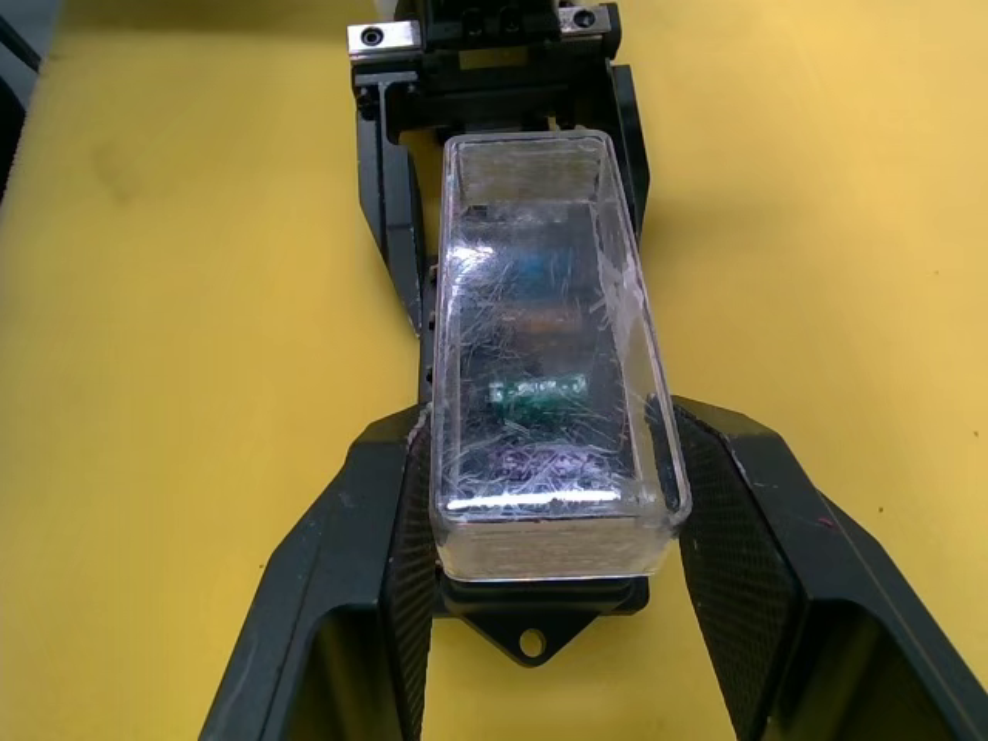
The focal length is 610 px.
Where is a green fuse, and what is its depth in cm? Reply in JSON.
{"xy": [527, 400], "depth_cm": 9.5}
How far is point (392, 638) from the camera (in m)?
0.061
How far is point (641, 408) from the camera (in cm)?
9.2
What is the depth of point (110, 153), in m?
0.188
